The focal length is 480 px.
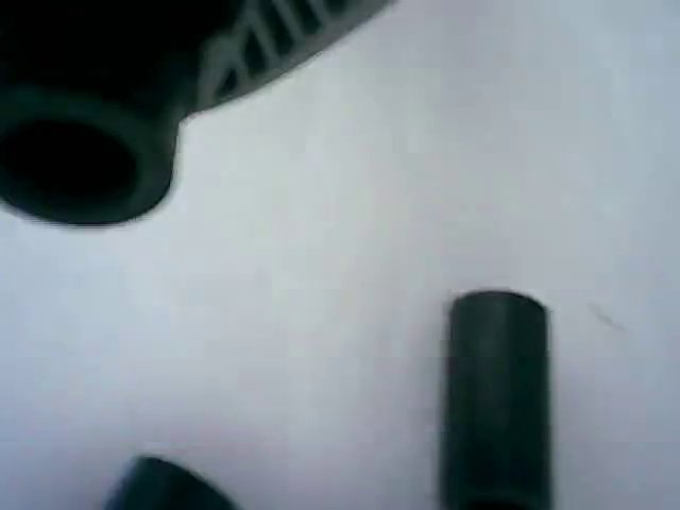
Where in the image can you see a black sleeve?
[75,159]

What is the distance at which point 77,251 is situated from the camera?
0.693ft

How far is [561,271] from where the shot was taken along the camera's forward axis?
203mm

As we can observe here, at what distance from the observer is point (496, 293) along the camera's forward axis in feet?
0.681

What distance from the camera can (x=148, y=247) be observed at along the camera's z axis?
209mm

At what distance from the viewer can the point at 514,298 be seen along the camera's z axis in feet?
0.679

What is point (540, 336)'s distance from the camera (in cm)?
21.0

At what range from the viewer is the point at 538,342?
0.686 feet

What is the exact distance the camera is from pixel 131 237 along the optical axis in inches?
8.15
